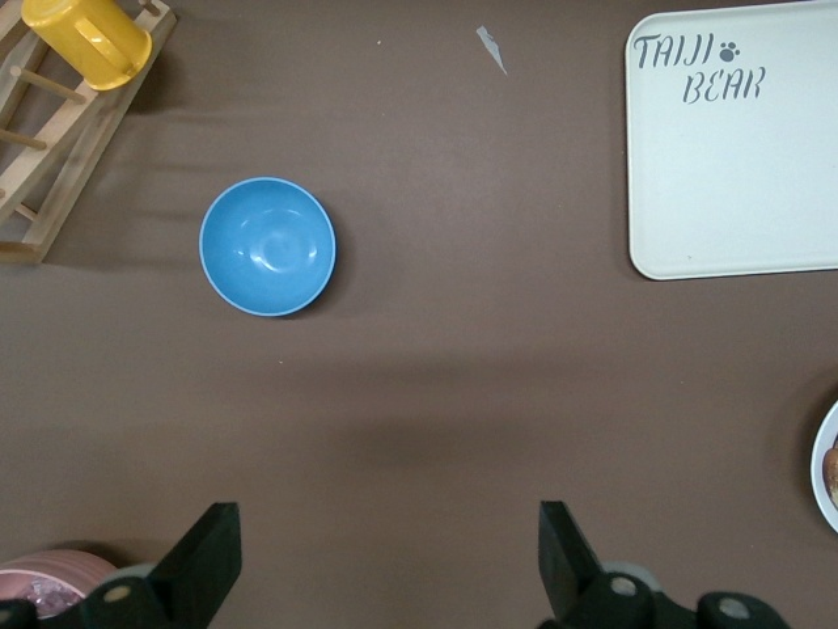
> Check whether the blue bowl at (269, 248) sits less than 8 in away from the jaw tips. Reply YES or NO.
NO
